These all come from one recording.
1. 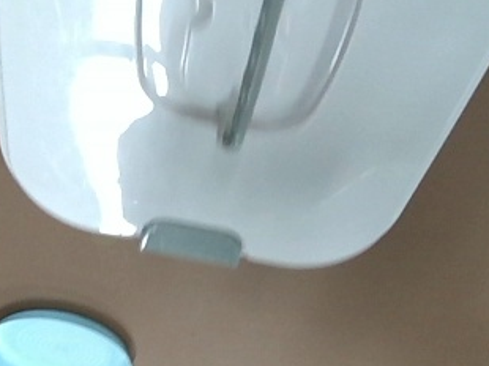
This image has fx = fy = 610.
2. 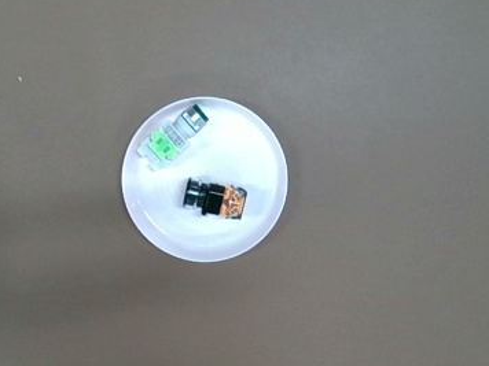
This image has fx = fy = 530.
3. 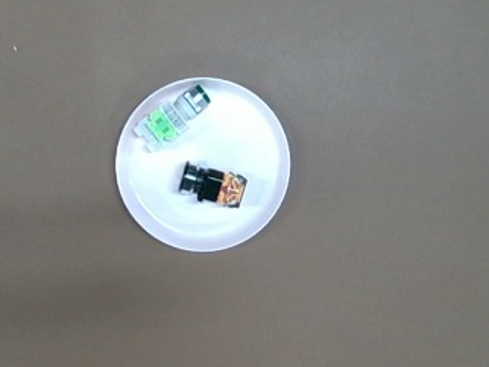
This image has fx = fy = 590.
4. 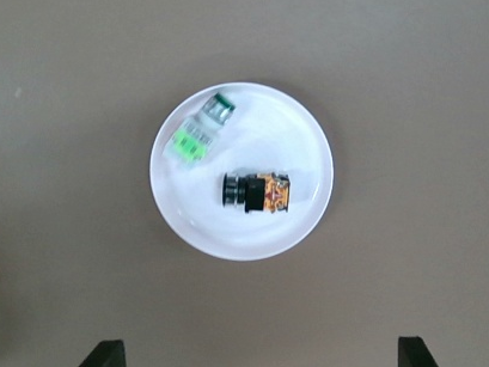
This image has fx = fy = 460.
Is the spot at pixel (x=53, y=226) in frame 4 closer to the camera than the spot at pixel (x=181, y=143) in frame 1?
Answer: nope
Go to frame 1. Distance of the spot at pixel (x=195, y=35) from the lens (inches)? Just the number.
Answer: 11.5
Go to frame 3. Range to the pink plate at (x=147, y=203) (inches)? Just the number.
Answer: 25.0
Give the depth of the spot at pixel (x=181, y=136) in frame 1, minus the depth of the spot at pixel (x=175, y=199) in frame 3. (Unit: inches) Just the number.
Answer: -12.0
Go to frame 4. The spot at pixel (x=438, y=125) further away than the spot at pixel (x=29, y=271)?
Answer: nope
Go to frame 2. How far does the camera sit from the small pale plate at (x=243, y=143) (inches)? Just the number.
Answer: 23.8
